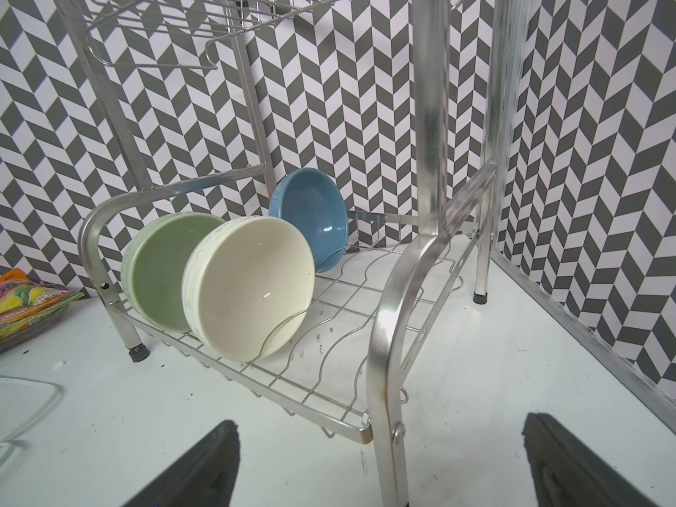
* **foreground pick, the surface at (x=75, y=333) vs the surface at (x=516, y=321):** the surface at (x=516, y=321)
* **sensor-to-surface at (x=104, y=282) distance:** 282 mm
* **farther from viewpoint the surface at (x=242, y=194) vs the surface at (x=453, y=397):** the surface at (x=242, y=194)
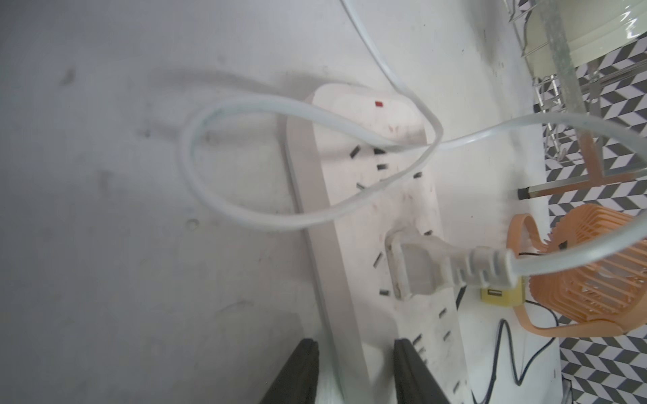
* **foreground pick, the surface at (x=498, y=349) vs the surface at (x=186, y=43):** the surface at (x=186, y=43)
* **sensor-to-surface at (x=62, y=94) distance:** 62 mm
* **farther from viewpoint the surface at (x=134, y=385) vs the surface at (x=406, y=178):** the surface at (x=406, y=178)
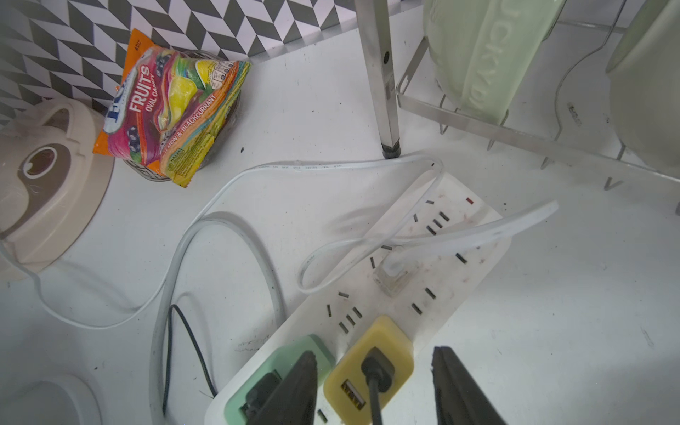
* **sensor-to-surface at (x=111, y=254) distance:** 264 mm
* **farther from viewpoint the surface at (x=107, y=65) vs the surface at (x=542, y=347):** the surface at (x=107, y=65)
